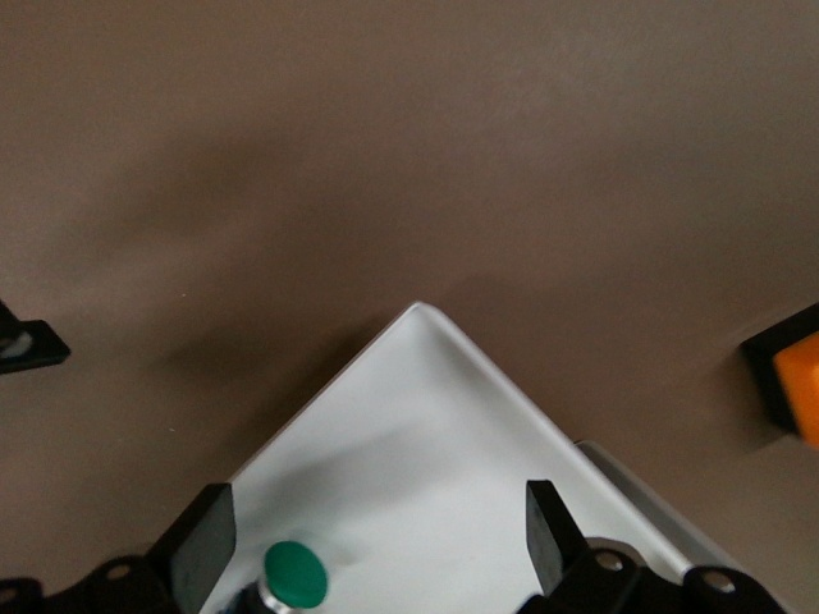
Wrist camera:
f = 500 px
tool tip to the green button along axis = 4.2 inches
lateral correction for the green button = Left
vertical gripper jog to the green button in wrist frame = 4.0 inches down
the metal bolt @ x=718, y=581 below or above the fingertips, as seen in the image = Below
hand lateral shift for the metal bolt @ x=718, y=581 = 2.7 inches right
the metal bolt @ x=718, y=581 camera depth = 3.7 inches
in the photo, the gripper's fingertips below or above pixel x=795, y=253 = Below
